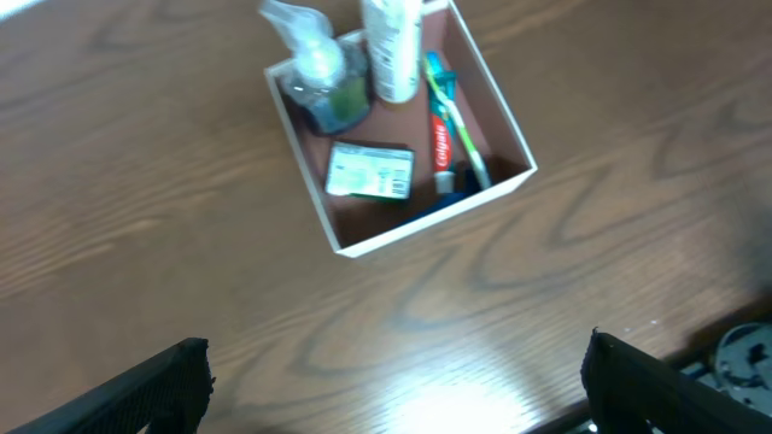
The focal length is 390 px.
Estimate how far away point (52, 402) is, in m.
0.426
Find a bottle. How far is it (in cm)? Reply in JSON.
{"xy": [392, 17], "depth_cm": 29.0}
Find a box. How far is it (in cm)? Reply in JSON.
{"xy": [363, 223], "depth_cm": 43.2}
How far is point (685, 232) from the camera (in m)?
0.414
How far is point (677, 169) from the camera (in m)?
0.425
